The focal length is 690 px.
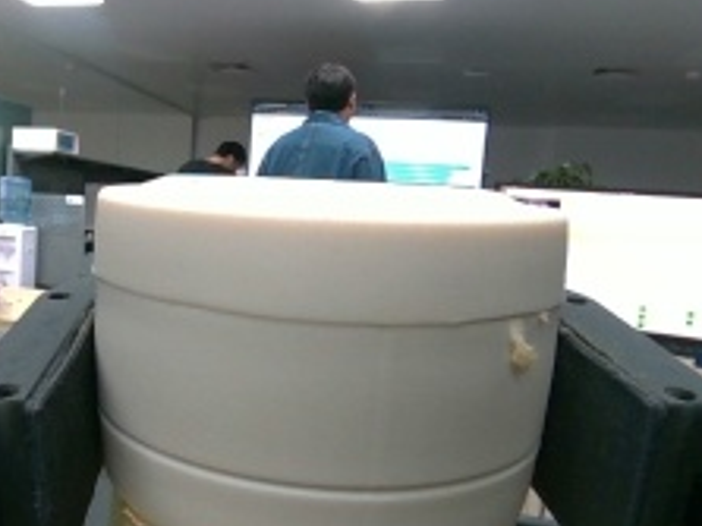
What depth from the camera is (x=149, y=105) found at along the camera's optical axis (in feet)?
17.069

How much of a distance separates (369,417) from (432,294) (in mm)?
13

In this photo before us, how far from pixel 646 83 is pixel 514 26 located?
3.744ft

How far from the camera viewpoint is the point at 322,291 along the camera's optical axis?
0.061 meters

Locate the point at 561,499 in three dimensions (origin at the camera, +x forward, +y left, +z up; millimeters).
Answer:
(87, -25, -29)

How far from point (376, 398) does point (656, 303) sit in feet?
6.220

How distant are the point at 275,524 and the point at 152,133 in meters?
5.500

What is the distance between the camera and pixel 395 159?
3.868 meters

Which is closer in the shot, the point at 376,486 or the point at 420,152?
the point at 376,486

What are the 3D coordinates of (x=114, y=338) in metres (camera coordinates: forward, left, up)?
(0.069, 0.025, -0.008)

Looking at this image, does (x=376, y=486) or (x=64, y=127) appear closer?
(x=376, y=486)

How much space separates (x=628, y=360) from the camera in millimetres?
81

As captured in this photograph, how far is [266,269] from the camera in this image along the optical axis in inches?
2.37

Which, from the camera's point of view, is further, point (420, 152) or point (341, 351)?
point (420, 152)

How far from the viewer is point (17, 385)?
0.065 m

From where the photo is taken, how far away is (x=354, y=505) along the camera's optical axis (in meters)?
0.065

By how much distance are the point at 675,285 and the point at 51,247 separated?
4.713 meters

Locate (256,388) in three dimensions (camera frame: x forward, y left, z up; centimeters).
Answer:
(6.2, 0.9, -1.2)

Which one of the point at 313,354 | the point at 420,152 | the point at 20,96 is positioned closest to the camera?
the point at 313,354

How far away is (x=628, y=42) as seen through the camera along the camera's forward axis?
4095 mm

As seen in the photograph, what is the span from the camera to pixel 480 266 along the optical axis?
65mm

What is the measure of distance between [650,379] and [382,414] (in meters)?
0.031

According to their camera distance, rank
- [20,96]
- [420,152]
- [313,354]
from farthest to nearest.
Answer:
[20,96] → [420,152] → [313,354]
